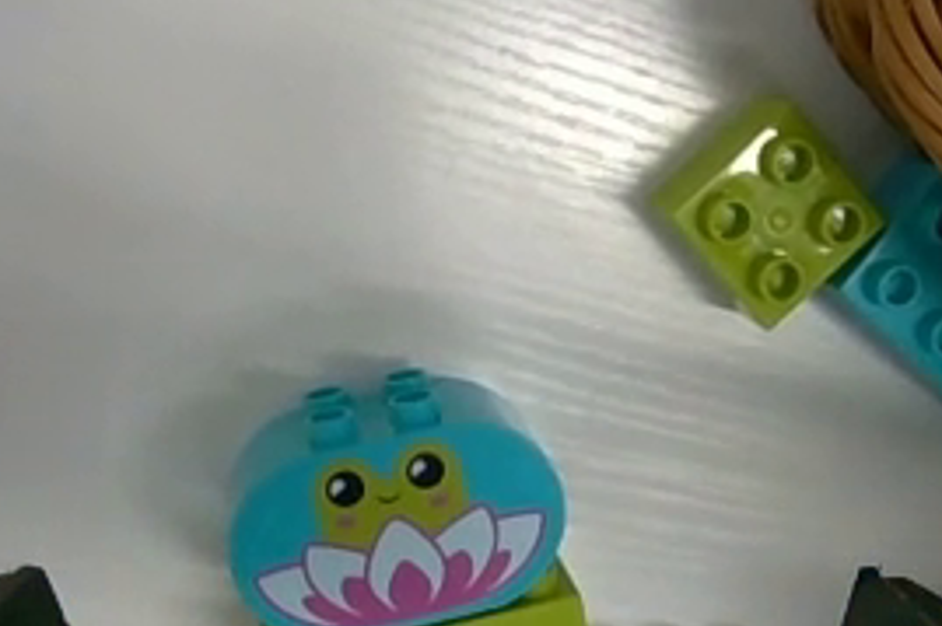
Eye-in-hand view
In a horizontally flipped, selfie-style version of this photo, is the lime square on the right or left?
left
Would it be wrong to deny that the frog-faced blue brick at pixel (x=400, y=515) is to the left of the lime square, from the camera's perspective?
yes
